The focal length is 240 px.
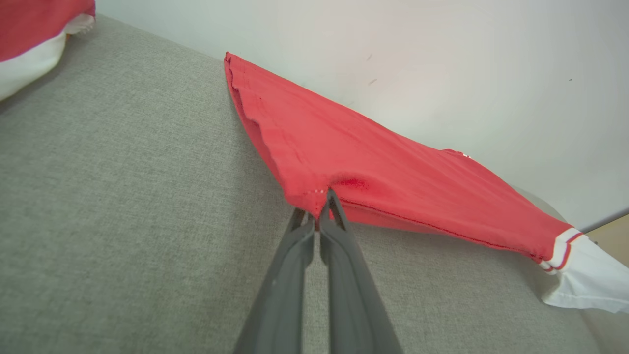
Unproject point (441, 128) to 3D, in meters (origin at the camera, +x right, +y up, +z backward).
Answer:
(0.296, 0.094, -0.542)

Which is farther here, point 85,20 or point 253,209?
point 85,20

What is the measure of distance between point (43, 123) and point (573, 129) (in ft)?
2.980

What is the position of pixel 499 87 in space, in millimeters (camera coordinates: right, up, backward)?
(378, 166, -469)

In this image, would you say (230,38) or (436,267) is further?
(230,38)

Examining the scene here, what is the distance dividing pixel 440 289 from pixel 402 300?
41mm

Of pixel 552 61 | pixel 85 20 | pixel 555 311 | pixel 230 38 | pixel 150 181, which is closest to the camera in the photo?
pixel 150 181

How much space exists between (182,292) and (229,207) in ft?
0.162

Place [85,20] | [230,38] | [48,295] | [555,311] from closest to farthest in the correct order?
1. [48,295]
2. [85,20]
3. [555,311]
4. [230,38]

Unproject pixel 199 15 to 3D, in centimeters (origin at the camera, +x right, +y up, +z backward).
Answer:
(-17.2, 23.6, -36.1)

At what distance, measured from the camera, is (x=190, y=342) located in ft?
0.320

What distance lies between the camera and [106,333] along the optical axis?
0.088 m

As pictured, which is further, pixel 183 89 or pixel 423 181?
pixel 423 181

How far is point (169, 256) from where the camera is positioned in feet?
0.371

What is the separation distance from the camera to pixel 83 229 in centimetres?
10.5

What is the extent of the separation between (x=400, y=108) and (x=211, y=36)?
37.6 centimetres

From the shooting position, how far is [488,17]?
0.378 metres

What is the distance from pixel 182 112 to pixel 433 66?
1.434ft

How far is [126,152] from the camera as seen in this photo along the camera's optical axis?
0.136 meters

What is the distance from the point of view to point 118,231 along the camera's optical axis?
11.1 cm

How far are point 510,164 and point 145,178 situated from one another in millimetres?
821

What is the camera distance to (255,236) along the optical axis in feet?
0.451

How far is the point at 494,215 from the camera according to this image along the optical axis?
0.250 meters
